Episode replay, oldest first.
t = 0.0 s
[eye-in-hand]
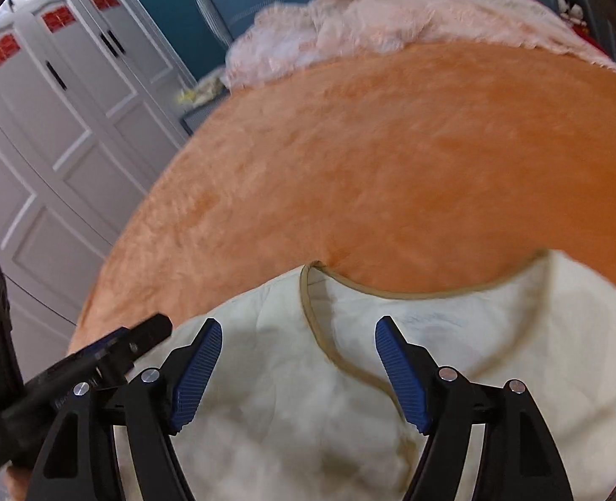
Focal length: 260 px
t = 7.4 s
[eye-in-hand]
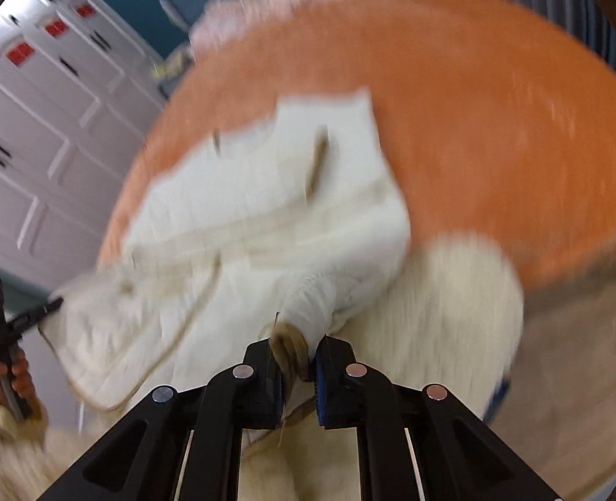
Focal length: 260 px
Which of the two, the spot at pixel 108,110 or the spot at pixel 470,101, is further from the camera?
The spot at pixel 108,110
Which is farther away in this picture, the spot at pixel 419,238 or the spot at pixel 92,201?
The spot at pixel 92,201
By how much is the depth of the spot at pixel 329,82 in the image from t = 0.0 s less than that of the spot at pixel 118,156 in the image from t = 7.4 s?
0.696 m
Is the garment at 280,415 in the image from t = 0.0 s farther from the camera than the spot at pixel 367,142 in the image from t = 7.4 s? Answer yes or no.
No
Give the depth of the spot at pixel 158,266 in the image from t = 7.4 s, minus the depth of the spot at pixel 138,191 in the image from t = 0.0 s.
-0.708 m
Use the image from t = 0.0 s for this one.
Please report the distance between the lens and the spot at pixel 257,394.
~0.153 m
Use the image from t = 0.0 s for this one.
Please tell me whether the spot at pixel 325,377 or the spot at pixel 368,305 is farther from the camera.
The spot at pixel 368,305
